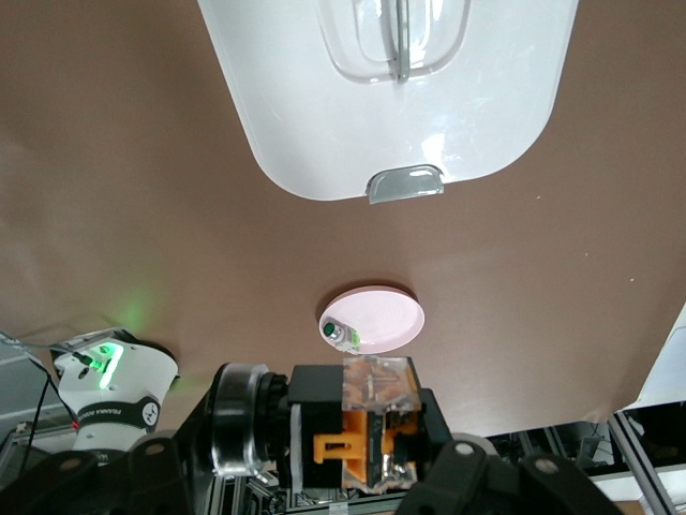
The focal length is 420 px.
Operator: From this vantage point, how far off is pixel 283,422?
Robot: 12.5 centimeters
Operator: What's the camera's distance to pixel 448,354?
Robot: 84.1 centimeters
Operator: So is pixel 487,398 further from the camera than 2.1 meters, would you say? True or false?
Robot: false
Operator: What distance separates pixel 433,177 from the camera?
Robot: 34.4 centimeters
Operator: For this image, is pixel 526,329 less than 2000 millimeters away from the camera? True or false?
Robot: true
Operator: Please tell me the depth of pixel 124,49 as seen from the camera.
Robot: 40.5 centimeters
